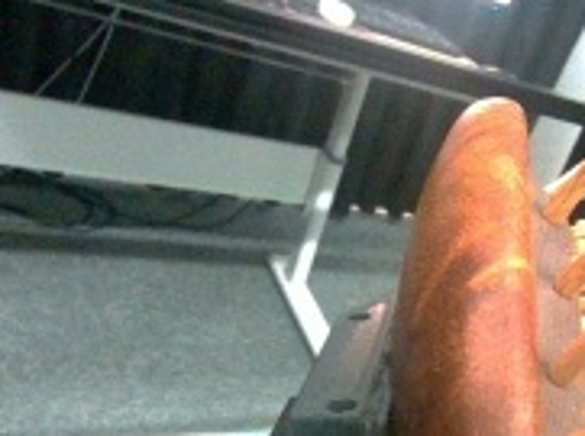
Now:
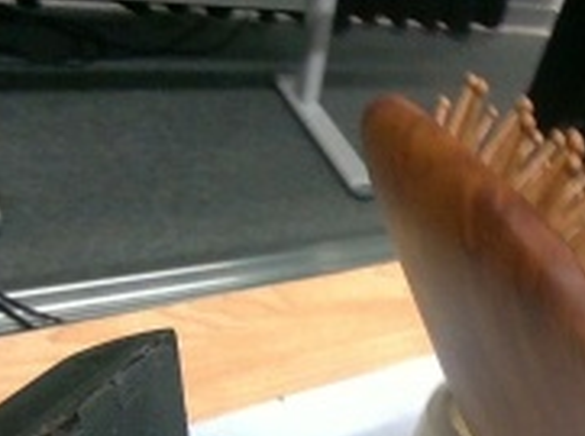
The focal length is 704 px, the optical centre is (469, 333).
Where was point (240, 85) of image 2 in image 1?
[235, 261]
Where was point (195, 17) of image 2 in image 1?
[205, 197]
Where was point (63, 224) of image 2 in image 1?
[32, 384]
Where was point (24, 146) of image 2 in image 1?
[14, 304]
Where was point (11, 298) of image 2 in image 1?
out of view
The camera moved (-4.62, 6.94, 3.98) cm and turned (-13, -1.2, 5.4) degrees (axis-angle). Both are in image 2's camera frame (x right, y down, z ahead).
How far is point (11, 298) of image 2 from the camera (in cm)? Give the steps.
Match in image 1: out of view, so can't triangulate
Depth by eye ≈ 109.3 cm
